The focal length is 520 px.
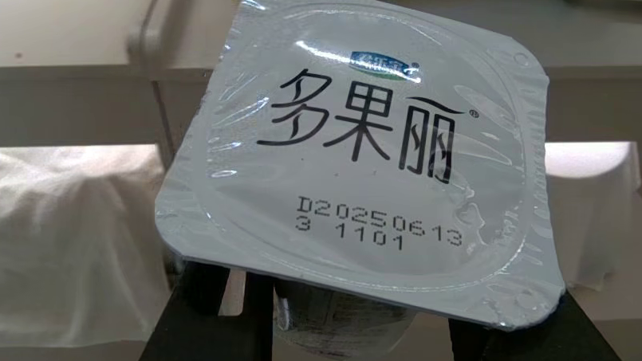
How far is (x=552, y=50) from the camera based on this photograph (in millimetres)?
497

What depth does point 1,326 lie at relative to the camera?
799mm

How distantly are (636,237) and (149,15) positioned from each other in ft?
3.014

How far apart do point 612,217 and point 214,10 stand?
64.8 cm

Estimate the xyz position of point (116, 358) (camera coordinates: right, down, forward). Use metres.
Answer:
(-0.350, 0.304, 0.873)

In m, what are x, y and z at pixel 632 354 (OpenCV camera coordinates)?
(0.558, 0.313, 0.933)

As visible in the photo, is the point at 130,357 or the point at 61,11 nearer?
the point at 61,11

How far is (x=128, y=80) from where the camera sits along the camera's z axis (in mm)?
477

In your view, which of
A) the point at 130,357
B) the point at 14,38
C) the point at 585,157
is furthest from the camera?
the point at 130,357

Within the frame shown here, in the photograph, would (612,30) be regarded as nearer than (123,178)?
Yes

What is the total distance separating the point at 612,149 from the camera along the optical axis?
0.751 m

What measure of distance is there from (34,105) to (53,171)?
0.308m

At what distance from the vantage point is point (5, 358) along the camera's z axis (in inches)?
33.56

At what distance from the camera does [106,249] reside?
2.501ft

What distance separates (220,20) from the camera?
52.2cm

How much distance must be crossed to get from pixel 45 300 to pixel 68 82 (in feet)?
1.536

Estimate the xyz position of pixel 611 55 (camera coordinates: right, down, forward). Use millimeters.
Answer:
(273, -118, 492)

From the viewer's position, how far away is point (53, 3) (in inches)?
21.20

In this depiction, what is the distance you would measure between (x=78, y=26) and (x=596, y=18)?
0.523 m

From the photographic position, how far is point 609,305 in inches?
33.88

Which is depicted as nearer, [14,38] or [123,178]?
[14,38]

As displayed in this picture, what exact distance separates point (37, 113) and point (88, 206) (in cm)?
27.6

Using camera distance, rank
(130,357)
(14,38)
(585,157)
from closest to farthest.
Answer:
(14,38), (585,157), (130,357)
